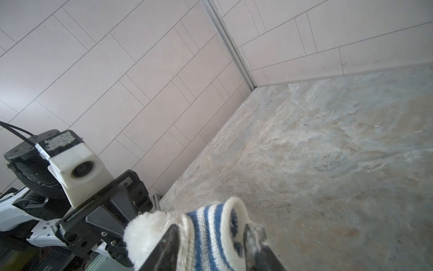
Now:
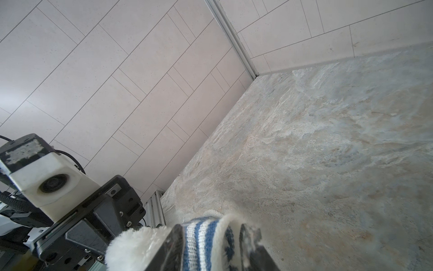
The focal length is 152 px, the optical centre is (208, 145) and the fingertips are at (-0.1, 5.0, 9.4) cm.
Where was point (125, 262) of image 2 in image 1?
[145, 236]
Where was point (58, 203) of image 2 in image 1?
[81, 189]
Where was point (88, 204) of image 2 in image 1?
[104, 194]
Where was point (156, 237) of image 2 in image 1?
[171, 217]
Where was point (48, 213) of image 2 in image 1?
[71, 198]
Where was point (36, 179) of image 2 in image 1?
[72, 163]
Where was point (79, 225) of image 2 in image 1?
[98, 210]
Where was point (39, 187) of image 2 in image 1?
[73, 171]
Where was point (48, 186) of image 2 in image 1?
[78, 171]
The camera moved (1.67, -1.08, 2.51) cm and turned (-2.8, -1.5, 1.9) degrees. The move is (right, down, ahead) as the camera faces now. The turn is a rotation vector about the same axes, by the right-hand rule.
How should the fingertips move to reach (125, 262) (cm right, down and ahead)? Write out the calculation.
Match in image 1: (145, 236)
Lens distortion: small
Without the rotation = (145, 236) rotated by (2.8, 1.5, -1.9) degrees = (154, 227)
Shift in y = 227 − 262 = -35 px
Pixels from centre = 227 − 145 = 82 px
Depth = (focal length × move down − pixels from centre × move ahead) ÷ shift = (152 × (-1.08) − 82 × 2.51) ÷ (-35) = (-164.16 − 205.82) ÷ (-35) = -369.98 ÷ (-35) = 10.6 cm
Right of the camera ≈ -5.8 cm
Down from the camera ≈ 7.6 cm
Offset = (right, down, depth) − fingertips = (-5.8, 7.6, 10.6) − (-0.1, 5.0, 9.4) = (-5.7, 2.6, 1.2) cm
Between the fingers? no
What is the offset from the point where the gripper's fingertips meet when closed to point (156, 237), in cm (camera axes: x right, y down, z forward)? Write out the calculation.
Match in image 1: (171, 217)
Lens distortion: small
Without the rotation = (171, 217) rotated by (2.8, 1.5, -1.9) degrees = (178, 209)
Shift in y = 209 − 237 = -28 px
Pixels from centre = 209 − 145 = 64 px
Depth = (focal length × move down − pixels from centre × move ahead) ÷ shift = (152 × (-1.08) − 64 × 2.51) ÷ (-28) = (-164.16 − 160.64) ÷ (-28) = -324.8 ÷ (-28) = 11.6 cm
Right of the camera ≈ -3.9 cm
Down from the camera ≈ 6.5 cm
Offset = (right, down, depth) − fingertips = (-3.9, 6.5, 11.6) − (-0.1, 5.0, 9.4) = (-3.8, 1.5, 2.2) cm
Between the fingers? no
